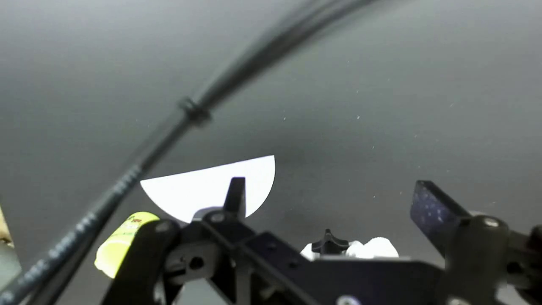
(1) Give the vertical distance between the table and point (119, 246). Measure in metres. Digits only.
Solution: 0.086
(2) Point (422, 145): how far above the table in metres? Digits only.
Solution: 0.000
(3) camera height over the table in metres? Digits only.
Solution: 0.511
